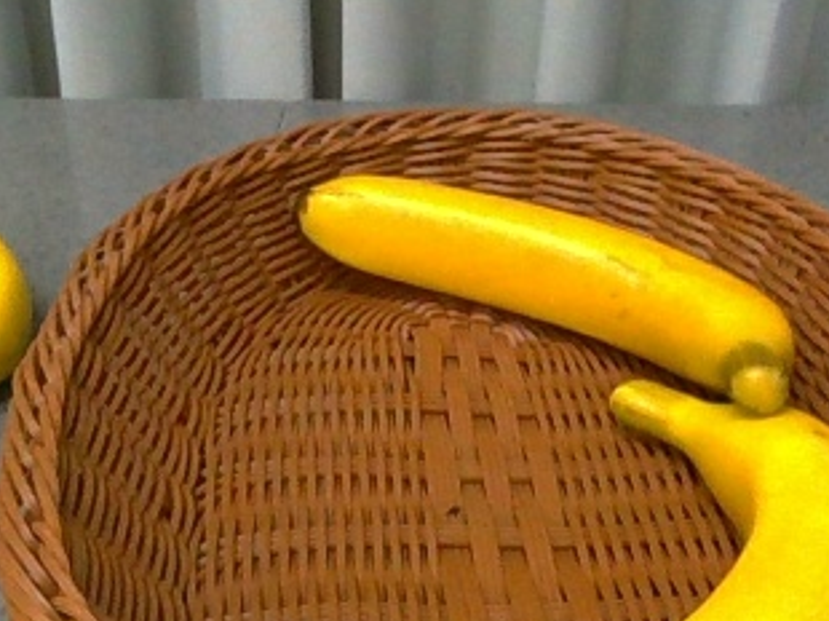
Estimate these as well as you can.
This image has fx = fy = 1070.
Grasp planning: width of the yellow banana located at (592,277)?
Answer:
3.9cm
